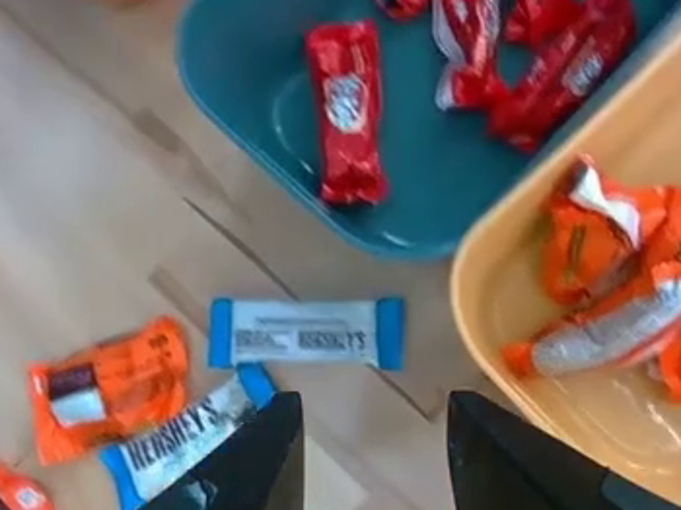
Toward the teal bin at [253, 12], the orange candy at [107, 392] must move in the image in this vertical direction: up.
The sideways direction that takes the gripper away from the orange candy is right.
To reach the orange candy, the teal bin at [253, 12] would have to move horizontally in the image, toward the left.
